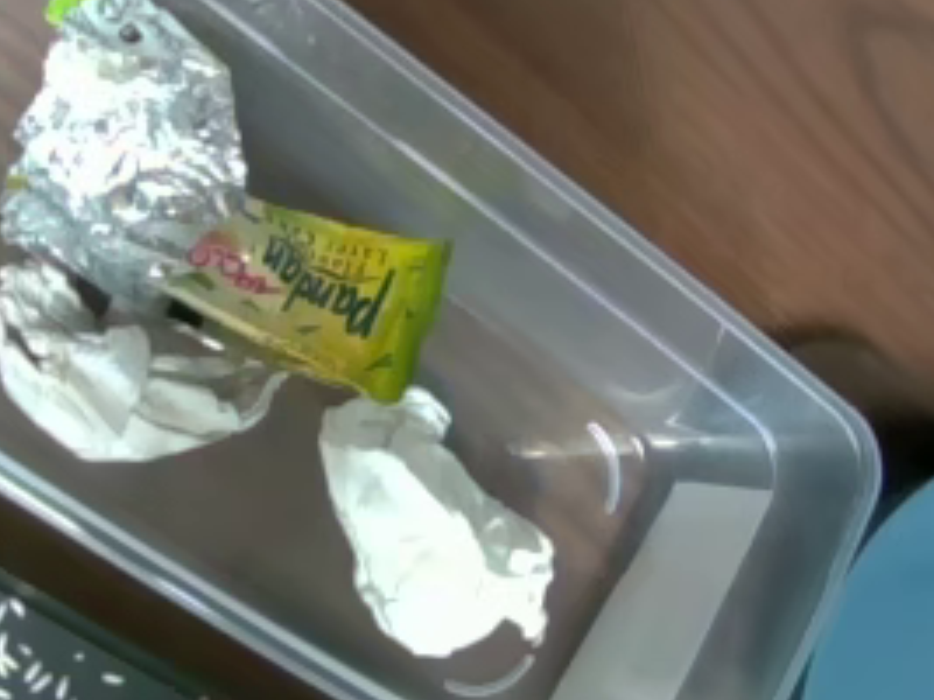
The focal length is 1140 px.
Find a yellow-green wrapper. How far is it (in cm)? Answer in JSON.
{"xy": [316, 285], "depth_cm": 32.2}
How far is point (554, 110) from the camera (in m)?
0.398
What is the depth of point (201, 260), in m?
0.312
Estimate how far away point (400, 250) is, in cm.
33.3
